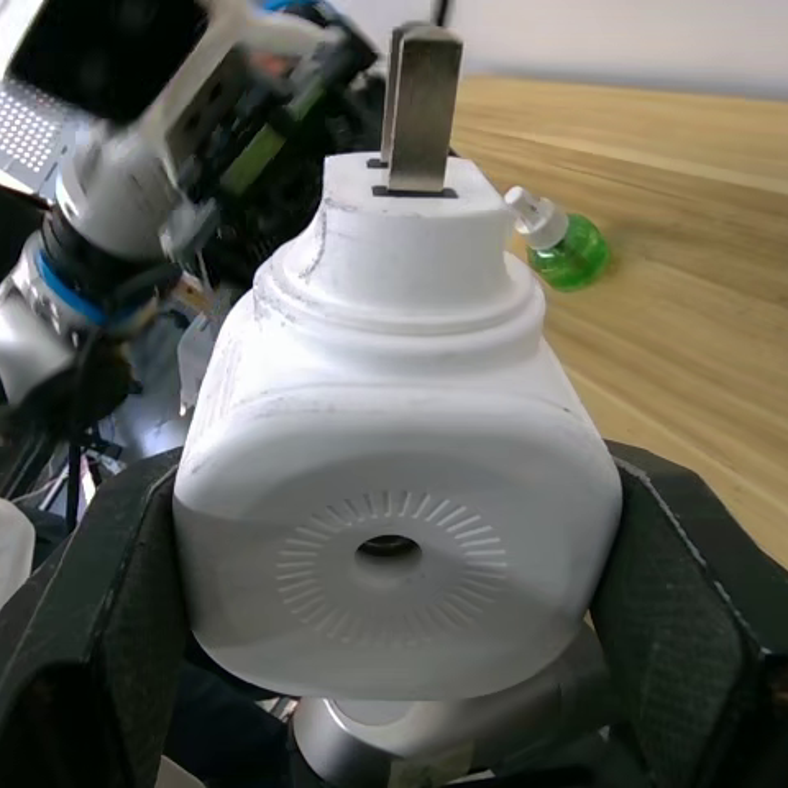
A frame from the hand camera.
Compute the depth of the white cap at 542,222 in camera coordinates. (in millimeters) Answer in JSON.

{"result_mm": 395}

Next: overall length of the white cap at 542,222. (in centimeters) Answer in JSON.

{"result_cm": 4.6}

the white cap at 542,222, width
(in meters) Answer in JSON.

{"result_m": 0.025}

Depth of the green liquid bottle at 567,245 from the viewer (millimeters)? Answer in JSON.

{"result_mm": 404}

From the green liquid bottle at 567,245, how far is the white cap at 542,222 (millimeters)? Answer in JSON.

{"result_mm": 24}

